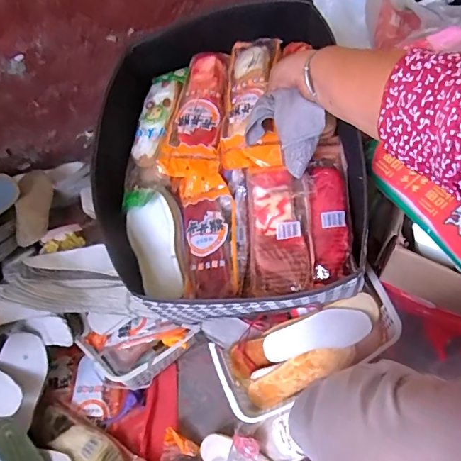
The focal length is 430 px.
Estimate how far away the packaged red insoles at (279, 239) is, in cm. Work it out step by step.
Opposite edges: (279, 166), (279, 295)
Physical span: about 17.4 cm
Apparent span = 295 - 166 = 129 px
Distance = focal length * physical span / apparent span = 430 * 17.4 / 129 = 58.0 cm
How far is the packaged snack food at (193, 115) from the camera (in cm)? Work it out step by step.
Opposite edges: (196, 54), (183, 176)
Physical span: about 18.6 cm
Apparent span = sqrt((196 - 183)^2 + (176 - 54)^2) = 123 px
Distance = focal length * physical span / apparent span = 430 * 18.6 / 123 = 65.0 cm
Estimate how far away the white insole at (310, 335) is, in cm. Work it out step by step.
Opposite edges: (262, 345), (371, 320)
Physical span: about 18.2 cm
Apparent span = sqrt((371 - 262)^2 + (345 - 320)^2) = 112 px
Distance = focal length * physical span / apparent span = 430 * 18.2 / 112 = 69.9 cm
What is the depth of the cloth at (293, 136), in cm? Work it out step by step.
Opposite edges: (253, 106), (316, 149)
Physical span: about 10.2 cm
Apparent span = sqrt((316 - 253)^2 + (149 - 106)^2) = 76 px
Distance = focal length * physical span / apparent span = 430 * 10.2 / 76 = 57.7 cm
